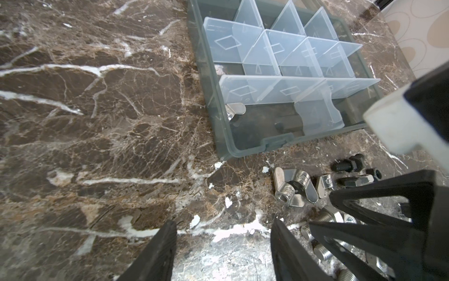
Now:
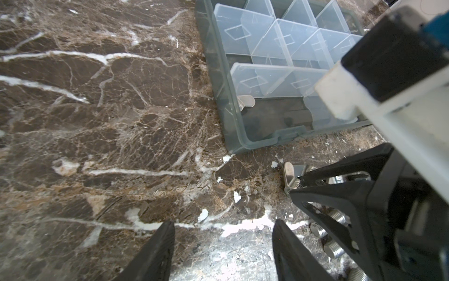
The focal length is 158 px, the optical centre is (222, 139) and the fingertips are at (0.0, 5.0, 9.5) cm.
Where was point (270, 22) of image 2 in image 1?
[259, 33]
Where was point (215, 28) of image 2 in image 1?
[205, 40]
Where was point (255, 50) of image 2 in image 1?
[246, 58]
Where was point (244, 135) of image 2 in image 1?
[232, 144]
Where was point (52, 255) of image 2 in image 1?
[47, 264]
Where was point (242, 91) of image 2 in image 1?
[232, 99]
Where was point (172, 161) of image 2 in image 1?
[165, 169]
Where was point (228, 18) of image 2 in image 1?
[218, 29]
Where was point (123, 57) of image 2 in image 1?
[116, 68]
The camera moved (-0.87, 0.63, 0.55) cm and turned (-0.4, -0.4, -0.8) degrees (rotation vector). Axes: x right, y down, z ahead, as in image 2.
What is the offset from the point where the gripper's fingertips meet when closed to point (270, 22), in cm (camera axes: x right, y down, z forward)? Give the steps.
Match in image 1: (259, 33)
Lens distortion: small, but non-square pixels can throw off triangulation
Estimated depth ~ 18.1 cm
Right of the camera ~ 5.6 cm
Down from the camera ~ -12.6 cm
Offset = (right, down, depth) - fingertips = (5.6, -12.6, 18.1) - (0.0, 5.0, 9.5) = (5.6, -17.6, 8.6) cm
Between the fingers? no
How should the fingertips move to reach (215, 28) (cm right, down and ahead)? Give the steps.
Match in image 1: (205, 40)
Lens distortion: small
With the camera's turn undone = (205, 40) rotated by (0.4, 0.4, 0.8) degrees = (207, 38)
Shift in y = 38 - 28 = 10 px
Pixels from centre = 38 - 139 = -101 px
Depth = (focal length * move down - pixels from centre * move ahead) / shift = (158 * 0.63 - (-101) * 0.55) / 10 = (99.54 - (-55.55)) / 10 = 155.09 / 10 = 15.5 cm
Right of the camera ~ -0.6 cm
Down from the camera ~ -10.3 cm
Offset = (right, down, depth) - fingertips = (-0.6, -10.3, 15.5) - (0.0, 5.0, 9.5) = (-0.6, -15.3, 6.0) cm
Between the fingers? no
